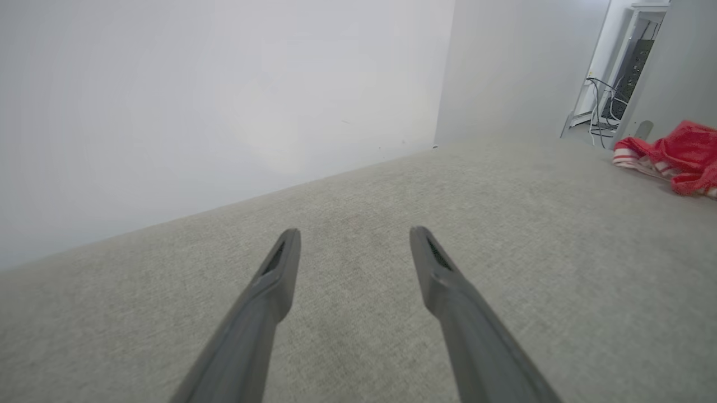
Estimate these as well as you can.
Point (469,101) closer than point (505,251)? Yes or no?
no
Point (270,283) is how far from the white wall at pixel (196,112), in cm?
37 cm
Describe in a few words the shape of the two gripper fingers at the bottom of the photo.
Long and tapered, with rounded tips
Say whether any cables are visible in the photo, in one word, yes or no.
Yes
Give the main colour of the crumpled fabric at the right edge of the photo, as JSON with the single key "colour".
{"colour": "red"}
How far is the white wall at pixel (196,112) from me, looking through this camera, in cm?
36 cm
